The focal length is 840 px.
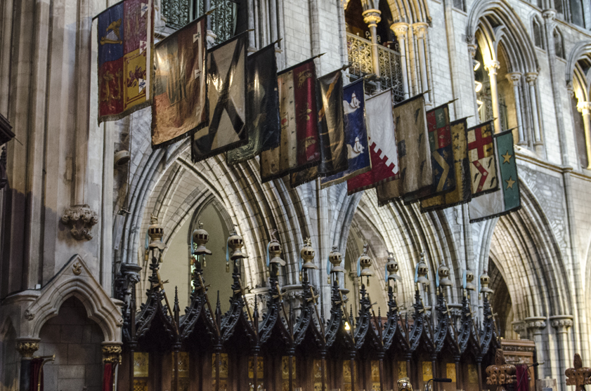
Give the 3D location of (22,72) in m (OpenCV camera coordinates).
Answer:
(-3.56, -1.60, 10.90)

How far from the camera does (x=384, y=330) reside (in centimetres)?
1501

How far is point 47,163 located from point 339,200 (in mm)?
7399

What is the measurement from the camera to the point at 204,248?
12493 mm

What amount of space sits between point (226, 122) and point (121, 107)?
5.51 ft

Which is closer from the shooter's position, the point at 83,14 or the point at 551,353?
the point at 83,14

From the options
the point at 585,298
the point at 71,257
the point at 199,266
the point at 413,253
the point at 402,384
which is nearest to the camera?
the point at 402,384

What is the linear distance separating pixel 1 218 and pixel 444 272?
9.58 metres

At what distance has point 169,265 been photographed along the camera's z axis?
21.7 m

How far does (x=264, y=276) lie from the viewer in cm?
1597

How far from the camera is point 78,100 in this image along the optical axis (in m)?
11.0

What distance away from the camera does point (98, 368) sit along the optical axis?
409 inches

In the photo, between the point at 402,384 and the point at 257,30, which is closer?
the point at 402,384

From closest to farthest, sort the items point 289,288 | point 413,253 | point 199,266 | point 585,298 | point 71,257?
1. point 71,257
2. point 199,266
3. point 289,288
4. point 413,253
5. point 585,298

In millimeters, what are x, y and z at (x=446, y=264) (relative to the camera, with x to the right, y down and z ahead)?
(3351, 1528, 18537)

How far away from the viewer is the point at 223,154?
1560cm

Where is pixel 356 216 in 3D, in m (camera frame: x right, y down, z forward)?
(1.50, 0.52, 20.52)

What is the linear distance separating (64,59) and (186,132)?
1864 millimetres

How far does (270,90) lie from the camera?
1228 centimetres

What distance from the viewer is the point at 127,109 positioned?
1060cm

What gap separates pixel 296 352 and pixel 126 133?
178 inches

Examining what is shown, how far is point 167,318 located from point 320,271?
15.2 feet

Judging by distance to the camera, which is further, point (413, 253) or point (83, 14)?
point (413, 253)
